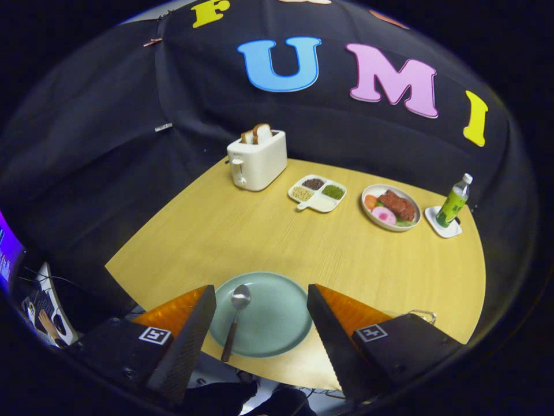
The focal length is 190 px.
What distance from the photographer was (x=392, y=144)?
0.620 meters

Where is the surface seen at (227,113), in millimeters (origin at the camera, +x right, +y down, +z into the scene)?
(-226, -518, 773)

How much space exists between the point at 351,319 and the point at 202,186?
694 mm

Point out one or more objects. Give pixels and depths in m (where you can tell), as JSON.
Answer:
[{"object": "white square coaster", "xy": [449, 231]}, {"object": "dark handle", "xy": [233, 327], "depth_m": 0.267}, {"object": "round light-wood table", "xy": [246, 237], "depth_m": 0.470}, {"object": "round pale-green plate", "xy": [273, 329], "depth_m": 0.272}]

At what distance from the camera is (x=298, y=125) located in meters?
0.719

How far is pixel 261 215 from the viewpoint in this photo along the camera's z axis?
1.773 ft

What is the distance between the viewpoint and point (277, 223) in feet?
1.683

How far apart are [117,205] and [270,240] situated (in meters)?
0.792

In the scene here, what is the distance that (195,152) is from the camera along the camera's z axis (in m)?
0.968

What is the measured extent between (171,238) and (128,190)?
553 millimetres

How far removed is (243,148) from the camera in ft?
1.788

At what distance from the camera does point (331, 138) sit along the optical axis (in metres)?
0.710

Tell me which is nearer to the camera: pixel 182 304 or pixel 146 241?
pixel 182 304

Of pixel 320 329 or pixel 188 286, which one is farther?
pixel 188 286

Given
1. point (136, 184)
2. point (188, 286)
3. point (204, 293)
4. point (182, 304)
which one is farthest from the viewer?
point (136, 184)

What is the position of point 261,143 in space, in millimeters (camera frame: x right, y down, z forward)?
(-48, -240, 574)

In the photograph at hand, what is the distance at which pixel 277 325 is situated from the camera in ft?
0.920

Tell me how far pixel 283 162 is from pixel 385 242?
1.572 ft
